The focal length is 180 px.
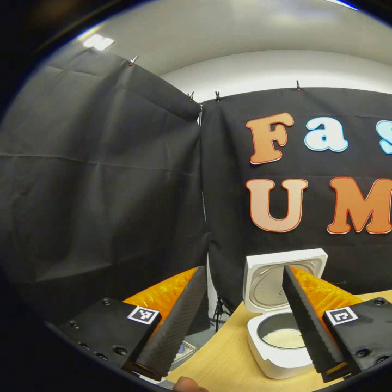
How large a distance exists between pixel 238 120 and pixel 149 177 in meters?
0.572

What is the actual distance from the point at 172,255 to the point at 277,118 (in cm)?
93.2

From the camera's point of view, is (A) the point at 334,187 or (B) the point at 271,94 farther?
(B) the point at 271,94

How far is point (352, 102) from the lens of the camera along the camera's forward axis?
483 mm

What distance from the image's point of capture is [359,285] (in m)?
0.434

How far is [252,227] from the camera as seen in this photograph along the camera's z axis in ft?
2.624

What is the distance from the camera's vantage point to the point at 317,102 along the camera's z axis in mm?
598

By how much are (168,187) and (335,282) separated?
956mm

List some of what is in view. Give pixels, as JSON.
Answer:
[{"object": "tabletop", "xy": [222, 364]}]

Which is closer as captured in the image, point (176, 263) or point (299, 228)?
point (299, 228)

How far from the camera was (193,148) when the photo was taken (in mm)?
956

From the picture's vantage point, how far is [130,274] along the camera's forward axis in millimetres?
617

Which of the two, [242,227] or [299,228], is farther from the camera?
[242,227]

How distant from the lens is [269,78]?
771 mm

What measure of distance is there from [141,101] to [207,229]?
2.820ft

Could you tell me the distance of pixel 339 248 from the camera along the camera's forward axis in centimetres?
53.3

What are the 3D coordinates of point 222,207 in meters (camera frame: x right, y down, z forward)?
(0.140, 0.072, 0.926)

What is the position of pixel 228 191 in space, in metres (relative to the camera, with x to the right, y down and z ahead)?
(0.169, -0.028, 0.904)
